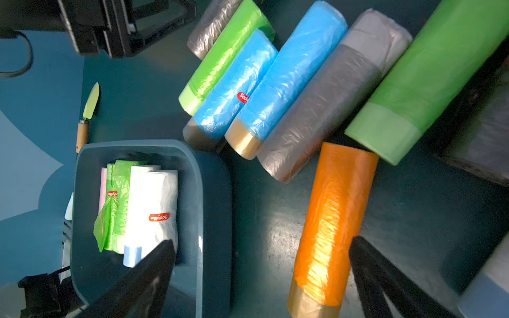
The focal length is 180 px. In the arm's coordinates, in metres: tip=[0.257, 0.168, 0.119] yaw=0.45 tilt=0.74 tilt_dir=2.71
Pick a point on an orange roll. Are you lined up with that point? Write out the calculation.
Orange roll: at (333, 220)
Where the gripper would land if it went straight down: (303, 218)
Gap right in the picture ~ 0.025 m
Gap up in the picture ~ 0.004 m
Picture right, in the arm's axes = (cos(yaw), sin(yaw)) = (cos(0.45), sin(0.45)) = (0.900, 0.435)
Picture up, in the arm's axes = (-sin(yaw), cos(yaw)) = (-0.435, 0.900)
Move = gap right * picture right + gap up * picture up = 0.025 * (0.900, 0.435) + 0.004 * (-0.435, 0.900) = (0.021, 0.014) m
New position = tip + move = (0.257, 0.168) + (0.021, 0.014) = (0.278, 0.182) m
Distance to move = sqrt(0.021**2 + 0.014**2) = 0.025 m
Lined up (within 0.02 m)? 0.025 >= 0.02, so no
